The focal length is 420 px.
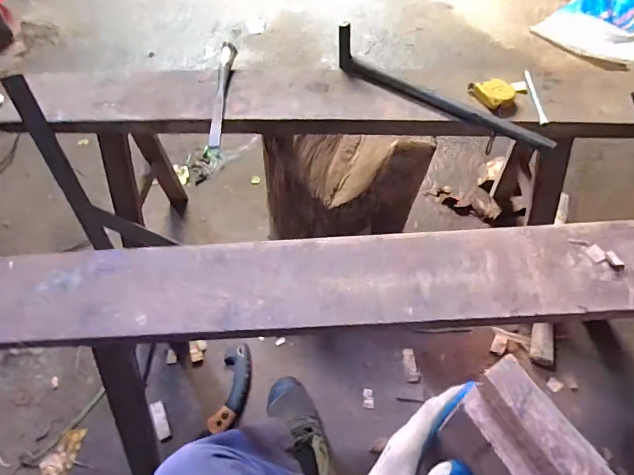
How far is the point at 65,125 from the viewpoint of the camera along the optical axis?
31.40 inches

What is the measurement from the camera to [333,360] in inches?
37.03

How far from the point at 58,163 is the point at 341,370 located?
703 millimetres

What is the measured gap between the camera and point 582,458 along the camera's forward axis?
0.231m

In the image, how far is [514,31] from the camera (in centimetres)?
167.7

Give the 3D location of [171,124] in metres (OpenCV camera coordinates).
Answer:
(-0.262, -0.203, 0.757)

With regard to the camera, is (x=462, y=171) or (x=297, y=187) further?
(x=462, y=171)

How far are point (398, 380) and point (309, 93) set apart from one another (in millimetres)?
629

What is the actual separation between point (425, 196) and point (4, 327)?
3.379ft

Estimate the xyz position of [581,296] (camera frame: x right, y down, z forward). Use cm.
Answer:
(32.3, 7.2, 51.5)

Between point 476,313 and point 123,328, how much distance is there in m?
0.432

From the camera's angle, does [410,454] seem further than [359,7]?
No

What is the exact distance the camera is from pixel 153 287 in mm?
551

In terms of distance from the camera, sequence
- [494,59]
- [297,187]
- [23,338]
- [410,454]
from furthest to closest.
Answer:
[494,59] > [297,187] > [23,338] > [410,454]

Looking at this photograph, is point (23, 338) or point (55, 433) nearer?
point (23, 338)

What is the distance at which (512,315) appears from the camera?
1.661 feet

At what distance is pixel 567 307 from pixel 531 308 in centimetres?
4.1

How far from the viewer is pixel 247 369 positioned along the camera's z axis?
95.5 cm

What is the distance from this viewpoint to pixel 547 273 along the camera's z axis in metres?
0.536

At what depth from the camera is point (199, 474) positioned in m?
0.420

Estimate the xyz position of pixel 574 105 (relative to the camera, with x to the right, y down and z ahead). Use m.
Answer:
(0.448, -0.229, 0.733)

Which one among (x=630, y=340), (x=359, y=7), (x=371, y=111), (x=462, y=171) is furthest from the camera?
(x=359, y=7)

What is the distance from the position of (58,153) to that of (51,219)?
71.3 centimetres
